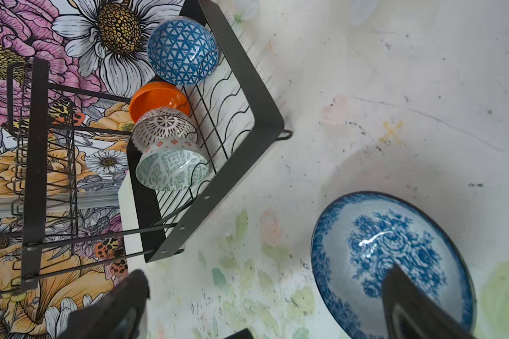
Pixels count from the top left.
<question>In a selfie-style mirrored version of this photo, is the white lattice bowl at [162, 122] on the right side?</question>
<answer>Yes</answer>
<question>Trimming one side off the image so that the white lattice bowl at [162, 122] is cut out, which side goes, the right or left?</question>
<answer>Left</answer>
